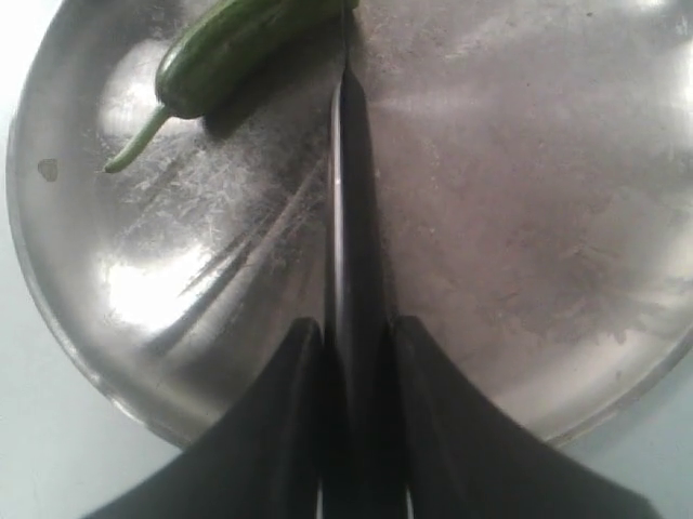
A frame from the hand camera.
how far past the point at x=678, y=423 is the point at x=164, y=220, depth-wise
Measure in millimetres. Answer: 33 mm.
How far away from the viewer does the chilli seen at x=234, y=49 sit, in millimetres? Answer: 181 mm.
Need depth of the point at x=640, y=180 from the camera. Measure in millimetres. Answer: 176 mm.
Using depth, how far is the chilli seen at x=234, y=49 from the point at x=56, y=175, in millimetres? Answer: 80 mm.
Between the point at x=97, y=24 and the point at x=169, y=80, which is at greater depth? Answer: The point at x=97, y=24.
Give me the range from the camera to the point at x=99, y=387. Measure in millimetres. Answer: 172 mm.
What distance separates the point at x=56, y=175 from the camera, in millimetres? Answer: 195 mm.
